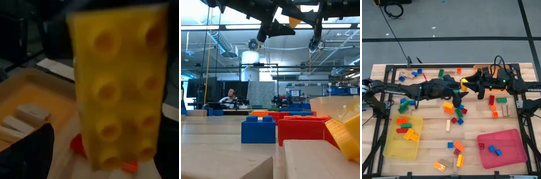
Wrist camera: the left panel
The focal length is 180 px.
**how much the gripper must go left-right, up-down and front-back for touching the studded yellow brick at 122,89? Use inches.**
0.1 right, then 1.4 up, then 1.2 back

